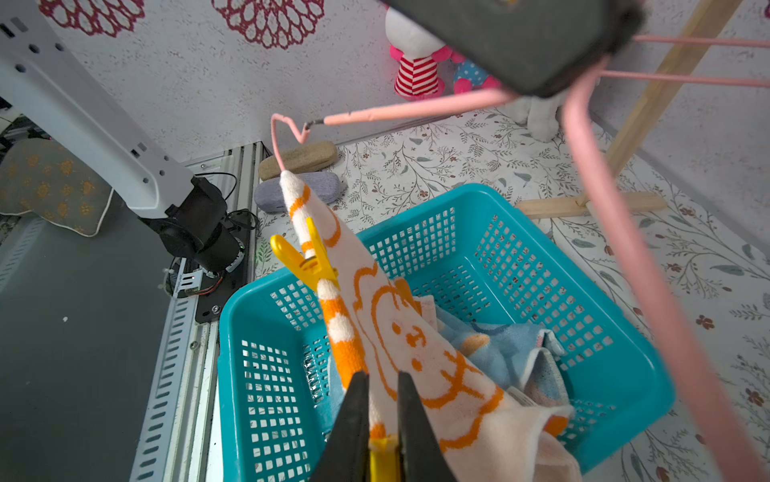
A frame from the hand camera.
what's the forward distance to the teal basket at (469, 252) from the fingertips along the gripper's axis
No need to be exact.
29 cm
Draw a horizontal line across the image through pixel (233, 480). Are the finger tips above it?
yes
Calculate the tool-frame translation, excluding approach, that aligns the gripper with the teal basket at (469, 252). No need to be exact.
right: 13 cm, then down: 11 cm
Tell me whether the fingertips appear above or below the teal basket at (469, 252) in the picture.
below
